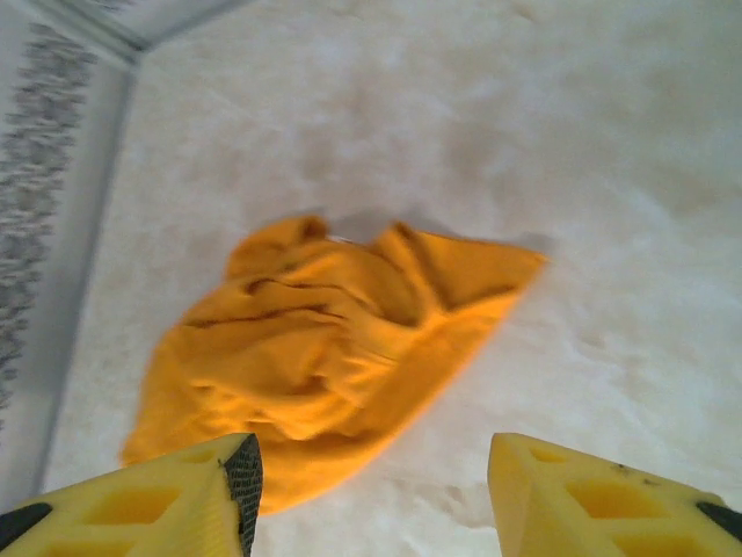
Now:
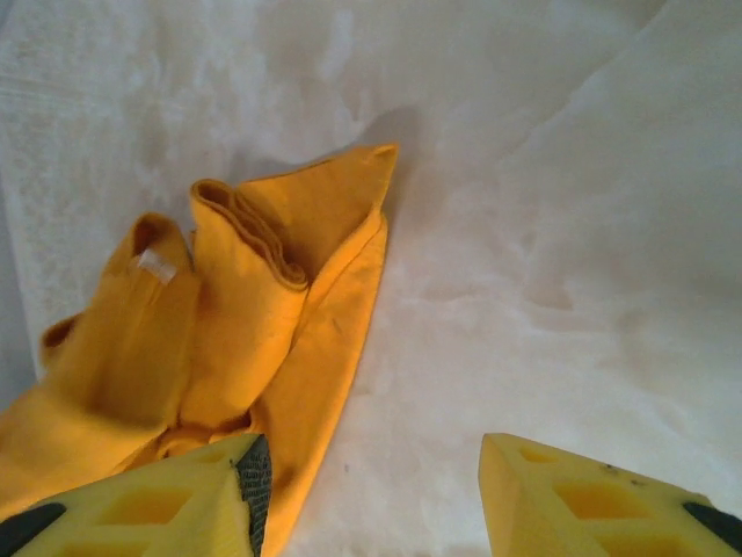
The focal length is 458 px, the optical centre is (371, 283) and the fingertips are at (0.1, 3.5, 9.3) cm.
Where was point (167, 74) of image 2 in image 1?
[352, 126]
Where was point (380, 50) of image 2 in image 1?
[530, 178]
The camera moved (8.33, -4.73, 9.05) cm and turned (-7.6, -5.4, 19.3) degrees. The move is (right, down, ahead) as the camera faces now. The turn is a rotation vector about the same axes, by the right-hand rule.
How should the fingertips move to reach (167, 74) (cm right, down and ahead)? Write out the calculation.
Match in image 1: (352, 126)
Lens distortion: small
Without the rotation = (352, 126) rotated by (7.6, 5.4, -19.3) degrees = (331, 65)
Parallax in x = 331 − 167 = 164 px
Pixels from centre = 331 − 371 = -40 px
Depth = (focal length × move right − pixels from centre × move ahead) / parallax = (458 × 8.33 − (-40) × 9.05) / 164 = (3815.14 − (-362)) / 164 = 4177.14 / 164 = 25.5 cm
Right of the camera ≈ -11.5 cm
Down from the camera ≈ -11.8 cm
Offset = (right, down, depth) − fingertips = (-11.5, -11.8, 25.5) − (0.1, 3.5, 9.3) = (-11.6, -15.3, 16.2) cm
Is that point where the fingertips would close? no
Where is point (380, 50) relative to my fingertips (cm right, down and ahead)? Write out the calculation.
Match in image 1: (530, 178)
Lens distortion: small
Without the rotation = (530, 178) rotated by (7.6, 5.4, -19.3) degrees = (530, 48)
Parallax in x = 530 − 380 = 150 px
Pixels from centre = 530 − 371 = 159 px
Depth = (focal length × move right − pixels from centre × move ahead) / parallax = (458 × 8.33 − 159 × 9.05) / 150 = (3815.14 − 1438.95) / 150 = 2376.19 / 150 = 15.8 cm
Right of the camera = (x − centre x) × depth / focal length = (380 − 371) × 15.8 / 458 = 0.3 cm
Down from the camera = (y − centre y) × depth / focal length = (50 − 283) × 15.8 / 458 = -8.0 cm
Offset = (right, down, depth) − fingertips = (0.3, -8.0, 15.8) − (0.1, 3.5, 9.3) = (0.2, -11.5, 6.5) cm
Is that point where the fingertips would close? no
